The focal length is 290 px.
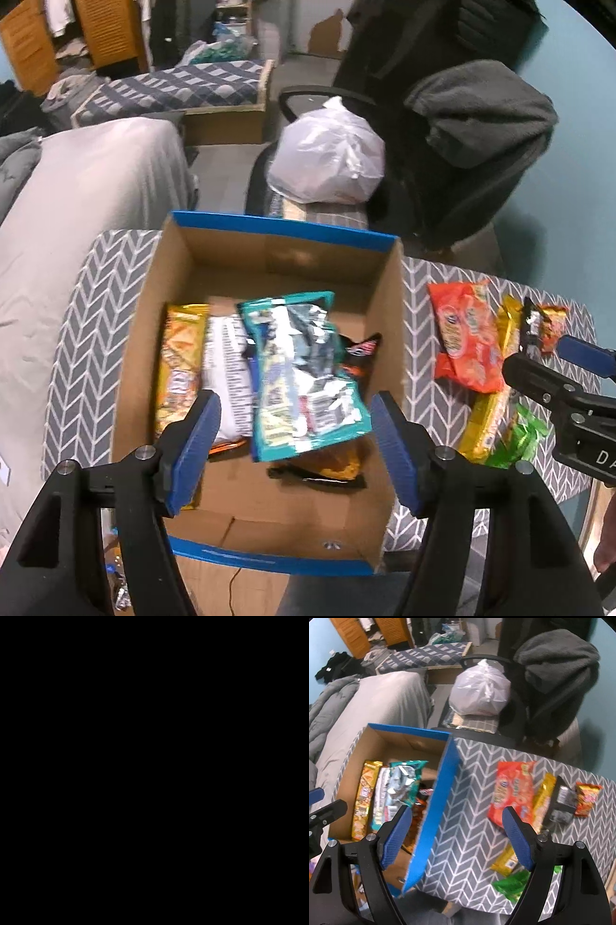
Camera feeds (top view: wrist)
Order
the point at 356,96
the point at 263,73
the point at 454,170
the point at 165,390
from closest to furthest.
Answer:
1. the point at 165,390
2. the point at 454,170
3. the point at 356,96
4. the point at 263,73

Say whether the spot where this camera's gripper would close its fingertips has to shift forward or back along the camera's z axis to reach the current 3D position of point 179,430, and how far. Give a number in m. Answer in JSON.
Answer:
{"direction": "back", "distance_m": 0.045}

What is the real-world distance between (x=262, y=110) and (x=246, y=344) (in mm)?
1344

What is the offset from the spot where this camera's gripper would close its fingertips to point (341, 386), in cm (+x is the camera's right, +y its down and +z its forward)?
(3.3, 2.1, 9.5)

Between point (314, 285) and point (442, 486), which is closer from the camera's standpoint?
point (442, 486)

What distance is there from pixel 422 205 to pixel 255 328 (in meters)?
0.558

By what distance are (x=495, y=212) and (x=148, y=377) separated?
0.718 metres

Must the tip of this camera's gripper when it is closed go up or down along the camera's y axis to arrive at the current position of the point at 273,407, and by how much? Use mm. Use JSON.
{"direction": "down", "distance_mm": 39}

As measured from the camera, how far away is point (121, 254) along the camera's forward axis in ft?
1.134

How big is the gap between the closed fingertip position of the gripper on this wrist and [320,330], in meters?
0.131

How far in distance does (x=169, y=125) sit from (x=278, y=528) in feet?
4.149

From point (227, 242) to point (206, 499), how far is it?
28.0cm

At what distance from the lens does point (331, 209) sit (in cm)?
62.5

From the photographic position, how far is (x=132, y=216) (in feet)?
2.486

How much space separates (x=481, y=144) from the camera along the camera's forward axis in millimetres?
380

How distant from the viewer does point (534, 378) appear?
0.112 m

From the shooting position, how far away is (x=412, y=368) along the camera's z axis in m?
0.334

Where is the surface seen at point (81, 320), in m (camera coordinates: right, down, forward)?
(-0.306, 0.013, 0.305)

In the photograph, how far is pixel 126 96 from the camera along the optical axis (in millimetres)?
1030

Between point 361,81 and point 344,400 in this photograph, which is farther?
point 361,81

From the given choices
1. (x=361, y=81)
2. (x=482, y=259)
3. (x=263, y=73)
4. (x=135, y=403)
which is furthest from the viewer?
(x=263, y=73)

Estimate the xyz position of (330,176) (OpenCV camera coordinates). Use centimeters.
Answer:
(4.9, -27.2, 55.5)

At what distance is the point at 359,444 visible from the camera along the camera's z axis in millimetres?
271

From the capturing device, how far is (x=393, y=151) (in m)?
0.758

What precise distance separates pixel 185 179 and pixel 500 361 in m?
1.218

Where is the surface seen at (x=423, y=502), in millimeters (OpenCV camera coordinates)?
(32, 52, 61)

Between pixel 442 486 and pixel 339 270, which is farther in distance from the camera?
pixel 339 270
